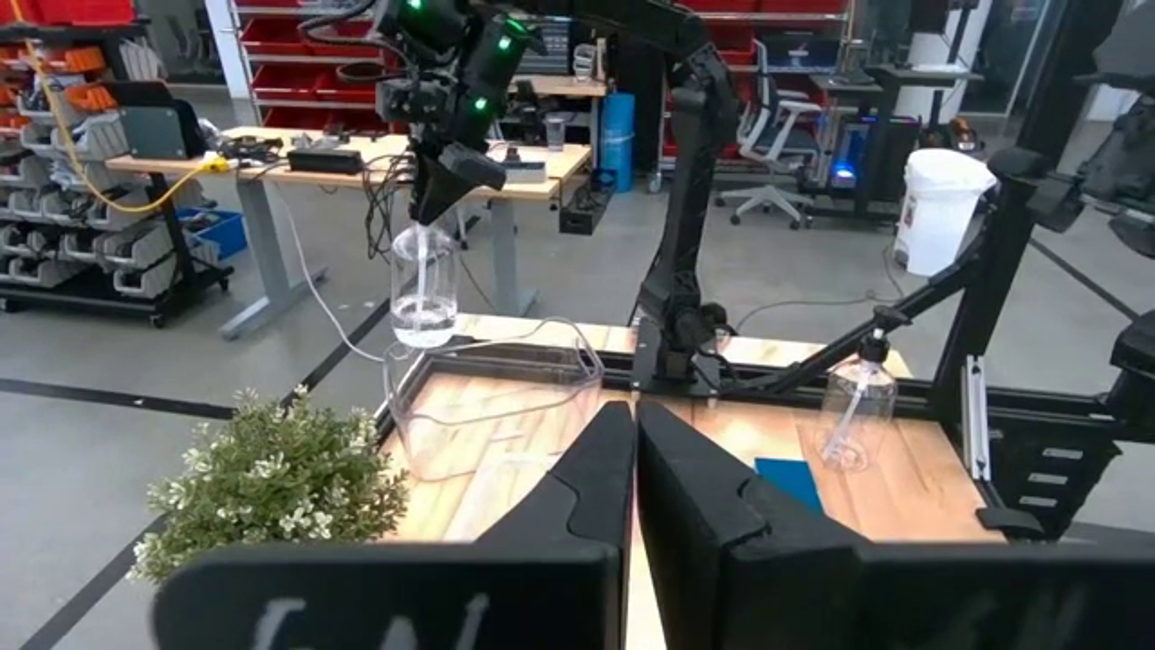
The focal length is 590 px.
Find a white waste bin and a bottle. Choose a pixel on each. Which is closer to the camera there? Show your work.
White waste bin: at (948, 177), depth ~ 296.9 cm
Bottle: at (423, 313), depth ~ 66.4 cm
Depths: 66.4 < 296.9
Answer: bottle
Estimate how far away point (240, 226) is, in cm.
332.8
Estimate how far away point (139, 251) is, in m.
2.548
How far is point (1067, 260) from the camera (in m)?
3.396
